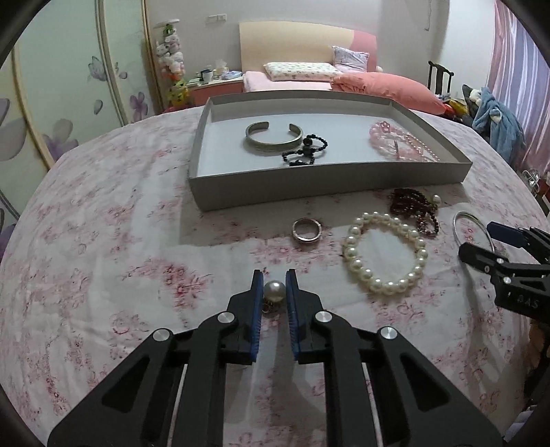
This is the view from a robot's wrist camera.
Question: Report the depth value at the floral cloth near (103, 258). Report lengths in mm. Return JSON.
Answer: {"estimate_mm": 133}

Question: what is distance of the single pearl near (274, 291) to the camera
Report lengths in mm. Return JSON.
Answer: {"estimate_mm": 118}

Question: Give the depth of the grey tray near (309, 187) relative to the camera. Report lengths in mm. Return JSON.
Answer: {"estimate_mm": 163}

